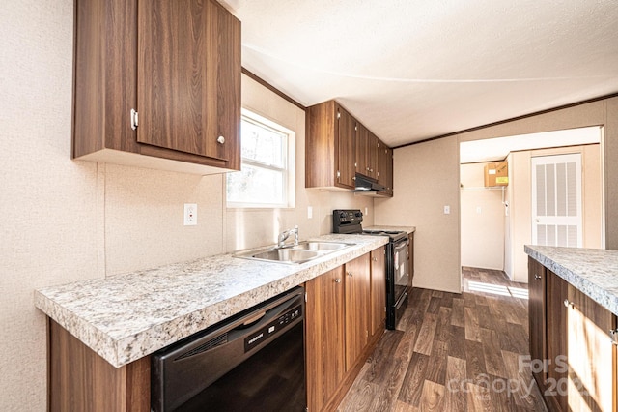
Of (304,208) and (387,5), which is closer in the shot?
(387,5)

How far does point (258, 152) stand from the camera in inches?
80.2

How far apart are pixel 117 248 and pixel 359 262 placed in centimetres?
149

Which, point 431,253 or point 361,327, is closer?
point 361,327

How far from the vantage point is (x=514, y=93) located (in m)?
2.46

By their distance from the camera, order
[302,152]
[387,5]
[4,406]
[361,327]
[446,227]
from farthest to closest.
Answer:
[446,227]
[302,152]
[361,327]
[387,5]
[4,406]

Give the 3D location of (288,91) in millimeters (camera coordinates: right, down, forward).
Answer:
(-176, -971, 2113)

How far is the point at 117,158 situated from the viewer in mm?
972

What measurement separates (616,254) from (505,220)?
3526 millimetres

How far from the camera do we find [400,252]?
112 inches

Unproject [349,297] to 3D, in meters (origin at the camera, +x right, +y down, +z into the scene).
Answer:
(0.27, 0.62, 1.70)

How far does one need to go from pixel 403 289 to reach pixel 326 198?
144cm

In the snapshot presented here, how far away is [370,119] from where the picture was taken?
289 cm

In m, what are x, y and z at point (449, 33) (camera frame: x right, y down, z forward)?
(0.85, -1.05, 1.51)

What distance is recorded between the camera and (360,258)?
1917 millimetres

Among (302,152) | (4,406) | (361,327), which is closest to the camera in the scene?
(4,406)

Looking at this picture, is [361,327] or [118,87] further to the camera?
[361,327]

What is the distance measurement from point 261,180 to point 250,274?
1.10 meters

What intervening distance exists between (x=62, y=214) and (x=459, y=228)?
163 inches

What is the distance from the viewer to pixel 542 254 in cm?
154

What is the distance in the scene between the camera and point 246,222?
69.3 inches

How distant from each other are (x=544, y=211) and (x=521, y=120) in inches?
67.3

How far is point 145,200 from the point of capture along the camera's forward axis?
3.91 ft
